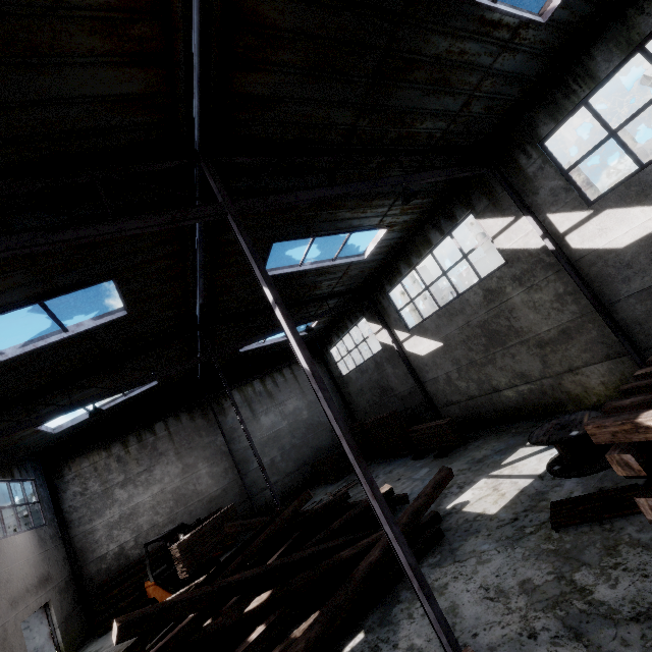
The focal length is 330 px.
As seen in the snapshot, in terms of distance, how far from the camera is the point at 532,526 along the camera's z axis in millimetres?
5902

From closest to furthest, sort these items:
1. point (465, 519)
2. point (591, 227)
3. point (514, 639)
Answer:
point (514, 639)
point (465, 519)
point (591, 227)

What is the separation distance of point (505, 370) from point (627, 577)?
782cm

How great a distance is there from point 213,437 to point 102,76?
17806 millimetres

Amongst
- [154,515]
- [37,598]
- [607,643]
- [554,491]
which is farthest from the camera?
[154,515]

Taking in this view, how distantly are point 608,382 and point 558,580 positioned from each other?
21.2 feet

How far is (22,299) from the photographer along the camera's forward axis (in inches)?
263

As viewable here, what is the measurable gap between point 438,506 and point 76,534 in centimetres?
1683

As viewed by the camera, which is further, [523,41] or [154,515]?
[154,515]

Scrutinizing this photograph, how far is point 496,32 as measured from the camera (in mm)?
6164

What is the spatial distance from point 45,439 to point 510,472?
17.9m

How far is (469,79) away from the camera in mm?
6953

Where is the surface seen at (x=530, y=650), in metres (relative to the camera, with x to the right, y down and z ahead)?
(2.40, 3.82, 3.84)

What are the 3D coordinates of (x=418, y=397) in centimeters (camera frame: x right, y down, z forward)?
(446, 348, 1578)

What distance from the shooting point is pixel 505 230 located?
9.77 metres

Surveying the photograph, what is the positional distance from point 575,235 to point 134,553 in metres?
21.7

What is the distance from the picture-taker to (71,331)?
28.3ft

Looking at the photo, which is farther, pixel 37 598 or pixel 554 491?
pixel 37 598

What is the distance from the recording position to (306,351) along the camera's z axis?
195 inches

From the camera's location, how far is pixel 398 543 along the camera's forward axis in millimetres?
4309

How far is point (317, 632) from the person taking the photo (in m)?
5.35

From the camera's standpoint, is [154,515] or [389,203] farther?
[154,515]

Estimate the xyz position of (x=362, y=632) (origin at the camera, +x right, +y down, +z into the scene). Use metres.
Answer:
(0.62, 5.22, 5.55)
